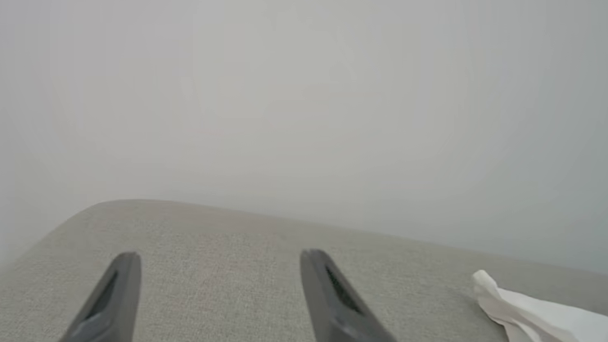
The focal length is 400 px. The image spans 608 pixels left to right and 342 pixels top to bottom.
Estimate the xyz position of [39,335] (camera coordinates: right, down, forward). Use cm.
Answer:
(-19.2, 12.1, 25.4)

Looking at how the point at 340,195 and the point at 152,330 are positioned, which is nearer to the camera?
the point at 152,330

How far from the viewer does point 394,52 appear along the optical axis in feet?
1.858

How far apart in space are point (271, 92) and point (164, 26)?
0.168 meters

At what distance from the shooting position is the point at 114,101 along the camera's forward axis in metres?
0.554

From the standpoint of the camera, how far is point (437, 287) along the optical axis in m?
0.354

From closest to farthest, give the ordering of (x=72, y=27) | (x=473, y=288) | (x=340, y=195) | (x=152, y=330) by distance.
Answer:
(x=152, y=330) < (x=473, y=288) < (x=72, y=27) < (x=340, y=195)

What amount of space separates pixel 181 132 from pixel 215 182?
0.095 metres

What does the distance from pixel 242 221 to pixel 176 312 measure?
14.5cm

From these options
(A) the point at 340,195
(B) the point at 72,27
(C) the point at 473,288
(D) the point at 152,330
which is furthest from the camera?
(A) the point at 340,195

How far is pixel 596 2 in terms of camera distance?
0.563 meters

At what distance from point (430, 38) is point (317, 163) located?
0.713ft

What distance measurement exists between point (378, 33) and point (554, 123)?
0.909 ft

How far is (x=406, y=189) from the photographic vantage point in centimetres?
64.2

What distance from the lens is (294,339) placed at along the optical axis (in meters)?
0.280

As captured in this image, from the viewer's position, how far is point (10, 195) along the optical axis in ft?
2.013

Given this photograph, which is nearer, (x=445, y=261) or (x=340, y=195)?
(x=445, y=261)

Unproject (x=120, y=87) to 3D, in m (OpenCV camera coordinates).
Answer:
(-0.262, -0.123, 0.547)

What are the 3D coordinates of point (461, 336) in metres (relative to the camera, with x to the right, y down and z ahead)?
(0.112, 0.120, 0.305)

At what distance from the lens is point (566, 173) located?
644 millimetres

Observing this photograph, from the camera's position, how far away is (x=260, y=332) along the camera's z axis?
0.929 feet

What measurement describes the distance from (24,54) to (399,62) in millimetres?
525

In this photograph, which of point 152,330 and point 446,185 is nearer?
point 152,330
